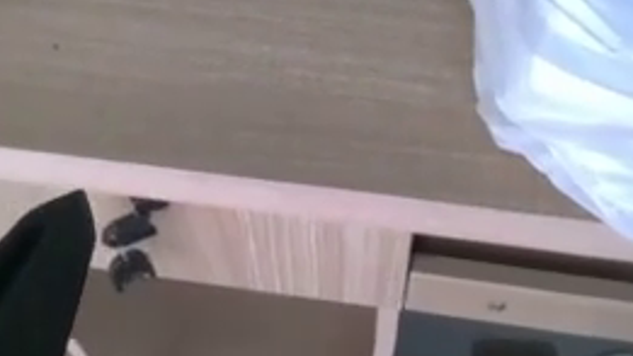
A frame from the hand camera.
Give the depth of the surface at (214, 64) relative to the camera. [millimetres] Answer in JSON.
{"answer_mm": 409}

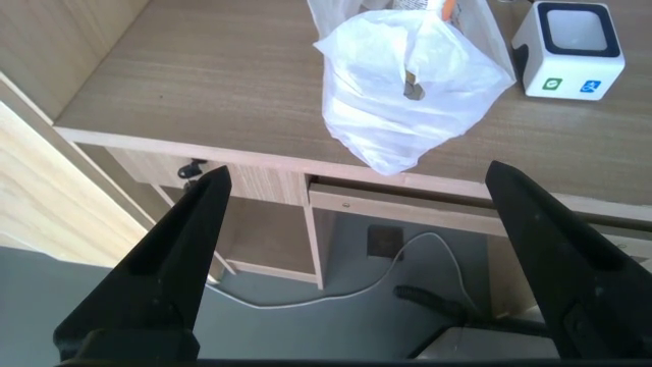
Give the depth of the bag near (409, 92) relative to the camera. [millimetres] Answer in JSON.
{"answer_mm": 286}

